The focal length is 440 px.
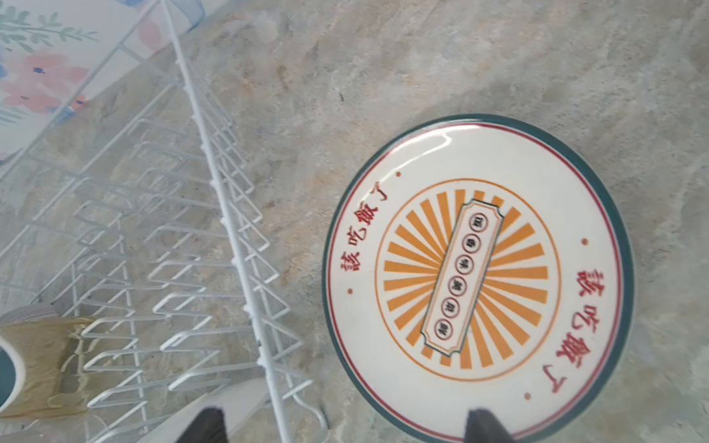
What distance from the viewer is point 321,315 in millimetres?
334

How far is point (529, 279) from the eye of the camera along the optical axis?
0.251 m

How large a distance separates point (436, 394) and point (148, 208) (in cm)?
35.4

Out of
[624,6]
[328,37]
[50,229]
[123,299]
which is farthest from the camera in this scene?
[50,229]

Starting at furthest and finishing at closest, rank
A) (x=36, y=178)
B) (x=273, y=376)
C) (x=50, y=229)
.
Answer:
(x=36, y=178), (x=50, y=229), (x=273, y=376)

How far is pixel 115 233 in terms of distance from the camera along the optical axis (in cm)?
47.2

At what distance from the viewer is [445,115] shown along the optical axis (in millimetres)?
315

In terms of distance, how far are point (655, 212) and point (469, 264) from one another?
102 millimetres

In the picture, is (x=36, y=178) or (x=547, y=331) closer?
(x=547, y=331)

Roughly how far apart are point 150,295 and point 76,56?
1.058 ft

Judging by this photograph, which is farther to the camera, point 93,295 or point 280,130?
point 93,295

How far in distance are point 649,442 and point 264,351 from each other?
0.193m

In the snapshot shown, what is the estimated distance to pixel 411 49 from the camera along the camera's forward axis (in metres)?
0.337

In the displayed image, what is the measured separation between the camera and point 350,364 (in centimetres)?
28.2

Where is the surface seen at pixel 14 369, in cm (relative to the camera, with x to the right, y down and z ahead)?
(-17.4, 7.0, 22.6)

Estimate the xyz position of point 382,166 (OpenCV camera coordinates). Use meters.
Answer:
(0.018, -0.037, 0.304)

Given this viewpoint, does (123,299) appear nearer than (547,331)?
No

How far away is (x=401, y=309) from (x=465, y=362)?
4.9cm

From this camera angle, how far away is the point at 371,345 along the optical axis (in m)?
0.286

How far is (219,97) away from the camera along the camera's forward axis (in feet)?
1.453

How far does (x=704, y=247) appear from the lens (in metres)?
0.228

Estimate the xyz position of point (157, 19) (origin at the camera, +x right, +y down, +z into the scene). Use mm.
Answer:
(-239, -229, 505)

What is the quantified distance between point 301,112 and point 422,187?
14.5cm
